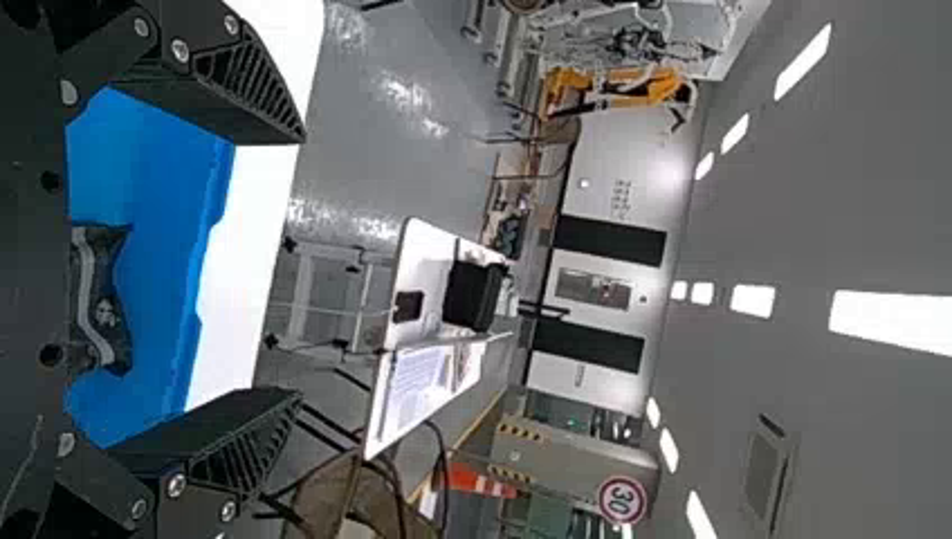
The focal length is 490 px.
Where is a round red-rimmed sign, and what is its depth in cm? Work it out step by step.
Pixel: (623, 497)
Endpoints: (600, 500), (645, 500)
Apparent size = 645 - 600 = 45 px
Physical size ≈ 41.2 cm
Distance from the camera = focal length · physical size / apparent size = 490 · 41.2 / 45 = 448.6 cm
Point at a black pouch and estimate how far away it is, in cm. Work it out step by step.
Pixel: (99, 335)
Endpoints: (101, 225), (101, 364)
Apparent size = 364 - 225 = 139 px
Physical size ≈ 10.2 cm
Distance from the camera = focal length · physical size / apparent size = 490 · 10.2 / 139 = 36.0 cm
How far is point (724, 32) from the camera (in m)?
3.531
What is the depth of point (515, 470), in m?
7.479
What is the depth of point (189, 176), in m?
0.390
